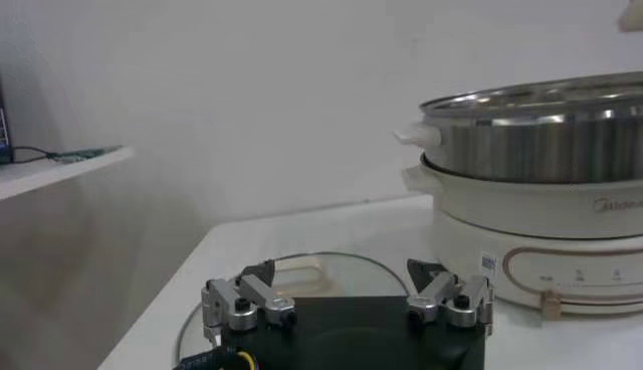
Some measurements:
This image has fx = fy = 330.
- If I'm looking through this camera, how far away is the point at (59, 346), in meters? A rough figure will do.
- I'd say 0.87 m.
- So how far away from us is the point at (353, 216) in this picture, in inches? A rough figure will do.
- Roughly 27 in.
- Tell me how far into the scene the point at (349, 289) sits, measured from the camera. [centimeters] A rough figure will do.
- About 44 cm from the camera.
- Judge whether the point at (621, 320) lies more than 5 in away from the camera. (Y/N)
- Y
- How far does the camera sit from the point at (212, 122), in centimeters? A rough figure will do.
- Depth: 71 cm.
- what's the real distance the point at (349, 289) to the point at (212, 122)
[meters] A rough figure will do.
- I get 0.47 m.
